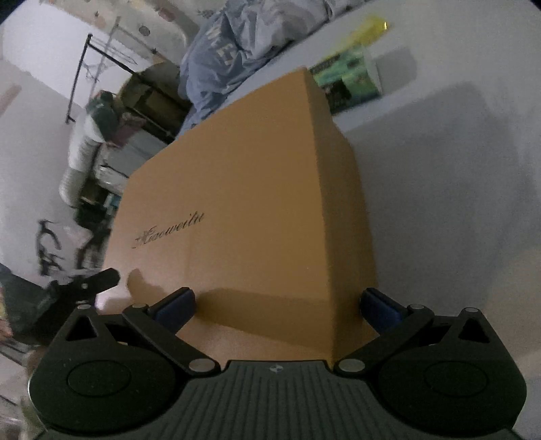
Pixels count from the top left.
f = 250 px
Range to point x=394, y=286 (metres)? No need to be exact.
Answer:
0.19 m.
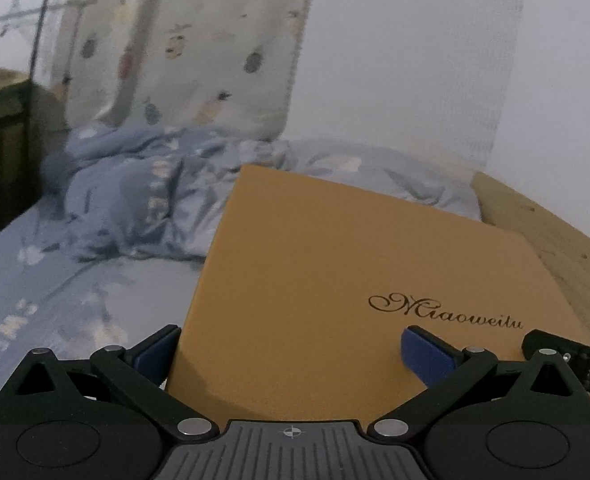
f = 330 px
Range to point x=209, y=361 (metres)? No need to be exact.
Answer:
0.13 m.
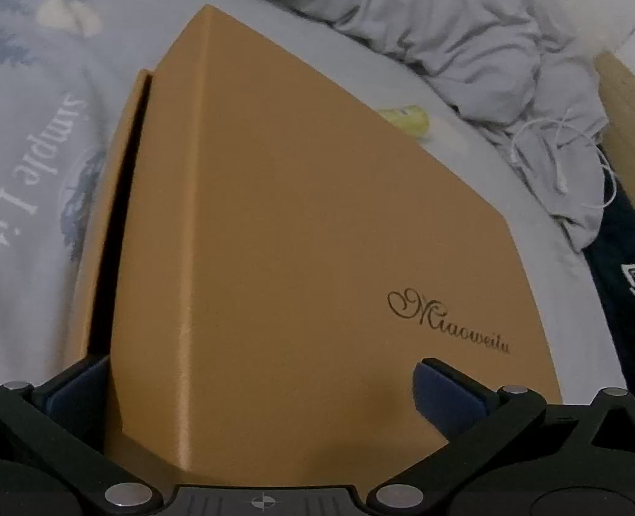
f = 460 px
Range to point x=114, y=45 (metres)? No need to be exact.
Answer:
0.42 m.
